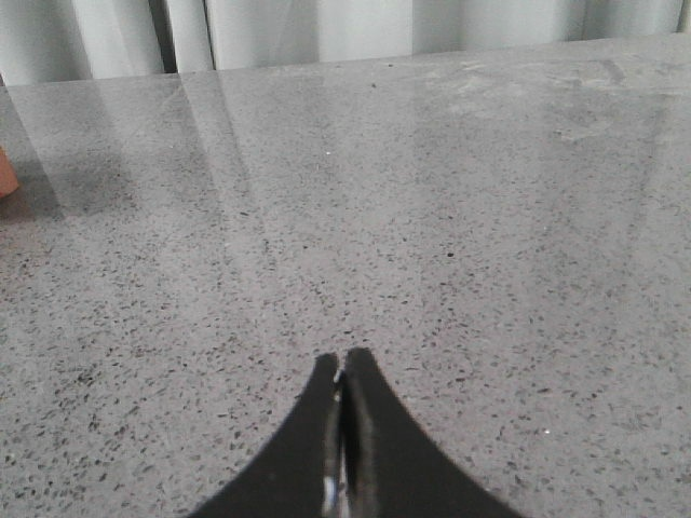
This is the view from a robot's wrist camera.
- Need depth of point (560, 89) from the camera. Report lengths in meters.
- The camera is 0.462 m from point (560, 89).
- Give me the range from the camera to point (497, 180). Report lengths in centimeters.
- I'd estimate 32.5 cm.
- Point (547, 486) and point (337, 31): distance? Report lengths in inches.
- About 22.0 in.
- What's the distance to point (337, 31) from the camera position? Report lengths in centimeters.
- Maybe 61.2 cm.
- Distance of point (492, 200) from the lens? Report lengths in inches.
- Roughly 12.0 in.
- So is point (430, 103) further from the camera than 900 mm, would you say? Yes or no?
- No.
